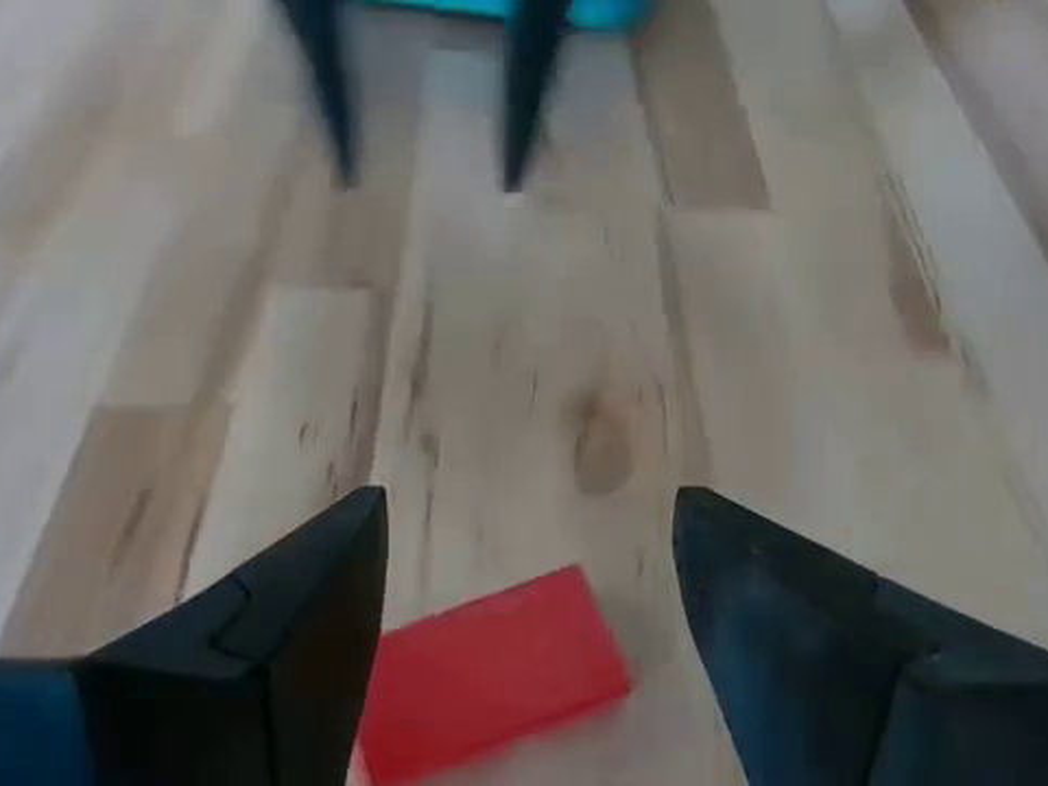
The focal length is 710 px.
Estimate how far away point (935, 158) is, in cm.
27.9
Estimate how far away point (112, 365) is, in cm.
22.7
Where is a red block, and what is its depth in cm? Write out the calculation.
Pixel: (496, 669)
Edges: (455, 607), (505, 743)
Span in pixels = sqrt((505 - 455)**2 + (743 - 607)**2) = 145 px
Physical span ~ 3.2 cm
Depth = focal length * physical span / span in pixels = 710 * 3.2 / 145 = 15.7 cm
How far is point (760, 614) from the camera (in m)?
0.081
